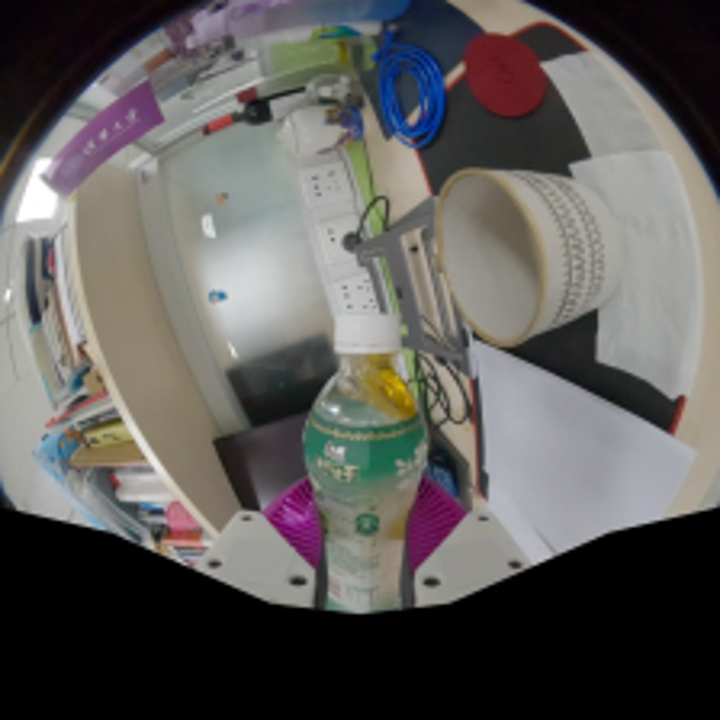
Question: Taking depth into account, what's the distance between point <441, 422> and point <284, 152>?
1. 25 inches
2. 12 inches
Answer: 1. 25 inches

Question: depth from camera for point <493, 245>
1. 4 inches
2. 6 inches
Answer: 2. 6 inches

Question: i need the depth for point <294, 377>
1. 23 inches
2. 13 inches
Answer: 1. 23 inches

